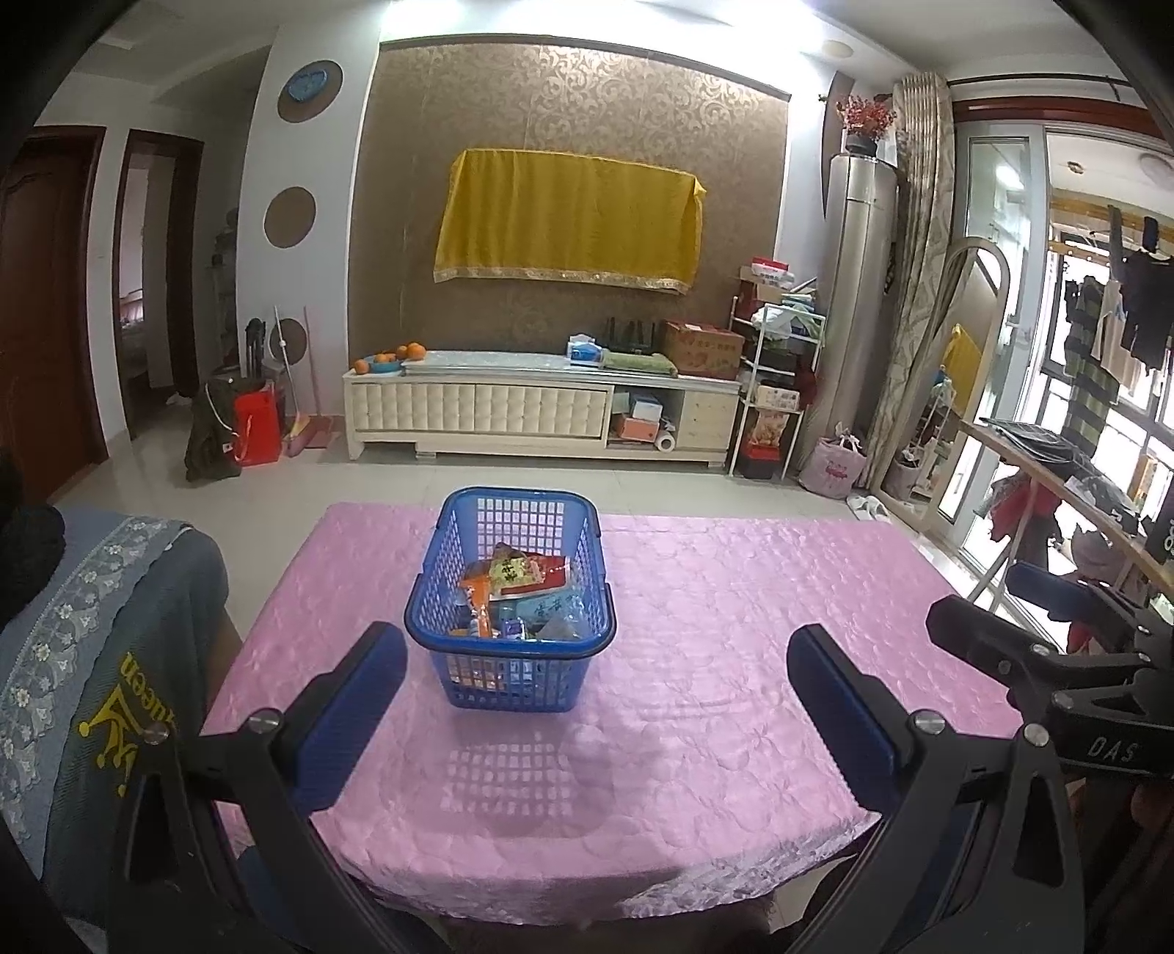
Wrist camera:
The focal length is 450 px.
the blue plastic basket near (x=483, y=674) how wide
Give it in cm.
18.2
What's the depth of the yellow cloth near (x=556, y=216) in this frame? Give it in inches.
66.6
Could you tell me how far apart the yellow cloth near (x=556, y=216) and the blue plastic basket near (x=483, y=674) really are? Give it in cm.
189.8
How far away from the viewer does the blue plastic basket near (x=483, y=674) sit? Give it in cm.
36.4
